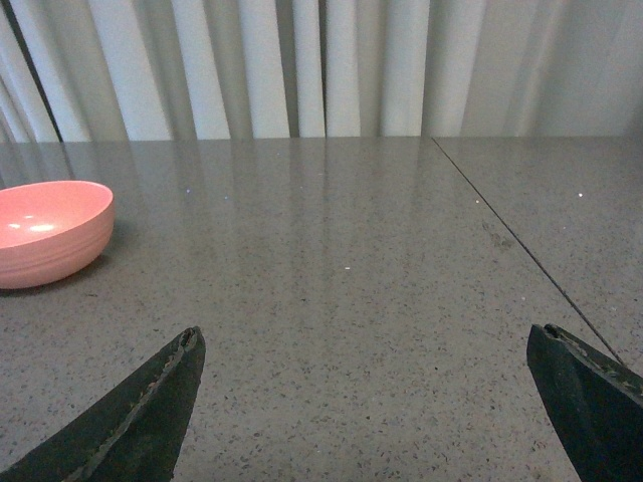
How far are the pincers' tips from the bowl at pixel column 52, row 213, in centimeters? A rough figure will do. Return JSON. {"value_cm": 41}
